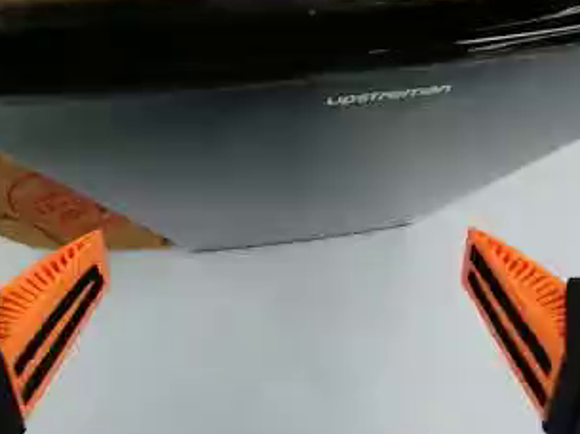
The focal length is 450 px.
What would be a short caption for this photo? Gripper facing a branded appliance
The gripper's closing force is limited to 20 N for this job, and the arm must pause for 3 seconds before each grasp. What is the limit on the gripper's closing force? The closing force is limited to 20 N.
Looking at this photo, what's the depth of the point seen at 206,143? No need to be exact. About 0.29 m from the camera.
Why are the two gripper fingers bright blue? The gripper fingers aren't blue; they are orange with black strips.
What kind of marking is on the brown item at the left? It has a reddish printed marking on its surface.
